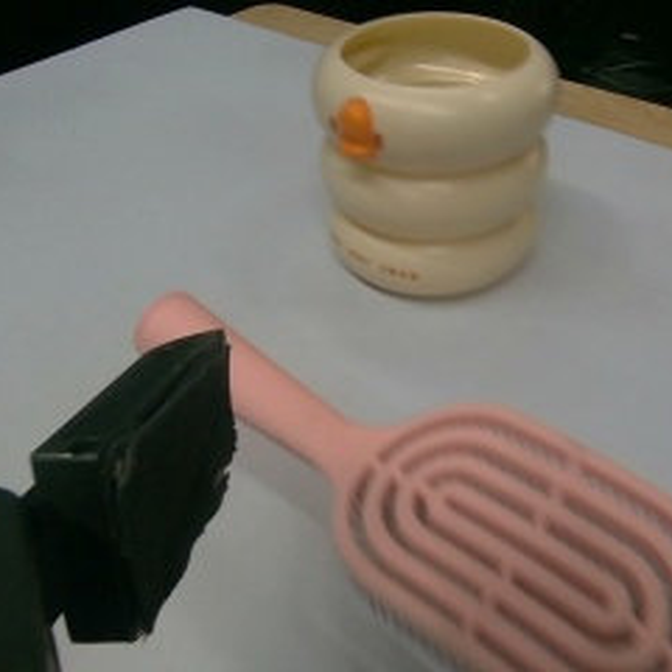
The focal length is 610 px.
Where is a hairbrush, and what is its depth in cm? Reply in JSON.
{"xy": [541, 567], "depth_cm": 16.8}
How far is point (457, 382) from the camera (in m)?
0.25
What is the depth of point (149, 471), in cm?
6.8
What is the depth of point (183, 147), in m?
0.39
